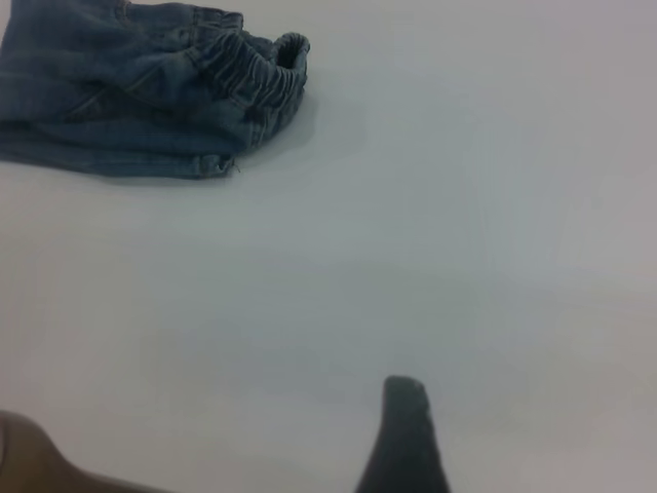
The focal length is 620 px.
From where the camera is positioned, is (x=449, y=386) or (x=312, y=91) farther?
(x=312, y=91)

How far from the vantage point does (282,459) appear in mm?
400

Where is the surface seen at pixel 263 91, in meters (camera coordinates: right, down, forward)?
(-0.046, -0.124, 0.483)

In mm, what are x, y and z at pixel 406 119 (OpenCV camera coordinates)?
(74, -118, 557)

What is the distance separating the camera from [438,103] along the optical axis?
56.7 cm

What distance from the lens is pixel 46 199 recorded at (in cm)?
51.3

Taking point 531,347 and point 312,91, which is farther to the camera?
point 312,91

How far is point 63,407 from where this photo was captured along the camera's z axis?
1.390ft

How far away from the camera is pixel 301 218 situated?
498 mm

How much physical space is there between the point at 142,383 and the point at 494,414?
237 millimetres

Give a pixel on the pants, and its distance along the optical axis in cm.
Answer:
(133, 98), 49.8 cm

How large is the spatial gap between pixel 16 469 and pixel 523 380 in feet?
1.099

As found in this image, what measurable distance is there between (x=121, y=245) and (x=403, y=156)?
0.795 ft

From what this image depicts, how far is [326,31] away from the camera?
2.049 ft

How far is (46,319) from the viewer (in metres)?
0.457

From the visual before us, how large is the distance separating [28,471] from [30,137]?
272mm

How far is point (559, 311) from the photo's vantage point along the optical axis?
1.476 feet
